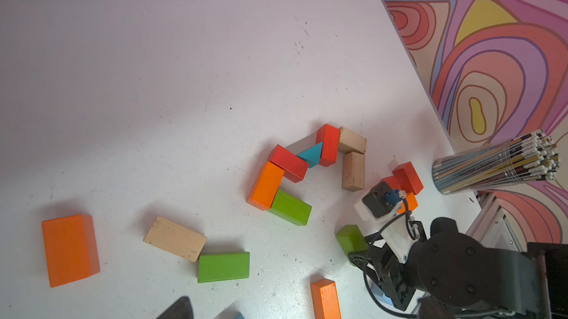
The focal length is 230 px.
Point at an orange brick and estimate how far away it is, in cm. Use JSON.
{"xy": [69, 238], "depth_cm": 21.9}
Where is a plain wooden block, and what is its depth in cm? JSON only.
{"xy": [169, 236], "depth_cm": 25.6}
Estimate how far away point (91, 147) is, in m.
0.26
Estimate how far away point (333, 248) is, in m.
0.38
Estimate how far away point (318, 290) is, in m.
0.33
